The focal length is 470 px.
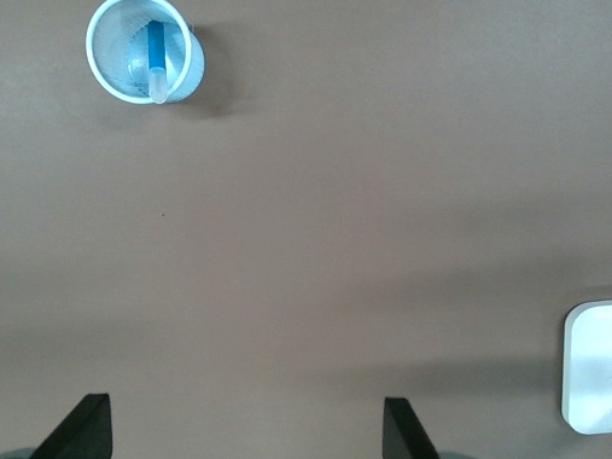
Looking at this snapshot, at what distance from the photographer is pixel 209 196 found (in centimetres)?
51.7

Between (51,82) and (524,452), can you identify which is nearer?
(51,82)

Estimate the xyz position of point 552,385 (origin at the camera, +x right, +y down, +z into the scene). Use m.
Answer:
(0.304, 0.193, 0.585)

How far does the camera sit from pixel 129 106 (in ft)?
1.62

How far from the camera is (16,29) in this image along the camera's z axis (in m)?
0.47

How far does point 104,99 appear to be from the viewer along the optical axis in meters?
0.49

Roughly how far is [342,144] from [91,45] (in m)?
0.26

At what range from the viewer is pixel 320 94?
0.50 metres

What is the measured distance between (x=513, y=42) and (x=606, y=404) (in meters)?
0.44

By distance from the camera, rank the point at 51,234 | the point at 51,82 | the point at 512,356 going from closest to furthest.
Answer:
the point at 51,82 < the point at 51,234 < the point at 512,356

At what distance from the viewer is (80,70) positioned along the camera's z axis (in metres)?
0.48

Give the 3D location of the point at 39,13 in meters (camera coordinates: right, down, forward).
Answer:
(-0.276, -0.223, 0.470)

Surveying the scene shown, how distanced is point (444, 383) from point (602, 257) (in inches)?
9.20

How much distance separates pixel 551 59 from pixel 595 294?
273mm

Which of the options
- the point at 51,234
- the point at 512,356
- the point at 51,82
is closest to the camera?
the point at 51,82

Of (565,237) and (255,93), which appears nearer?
(255,93)

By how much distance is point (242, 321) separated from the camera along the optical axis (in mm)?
552

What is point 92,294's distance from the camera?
53.7 centimetres

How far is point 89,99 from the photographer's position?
49.0 centimetres

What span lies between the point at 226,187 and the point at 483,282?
1.034 feet

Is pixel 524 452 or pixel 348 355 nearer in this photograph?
pixel 348 355

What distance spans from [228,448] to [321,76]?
46.7 cm

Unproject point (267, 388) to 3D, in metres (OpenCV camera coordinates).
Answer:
(-0.048, 0.196, 0.572)
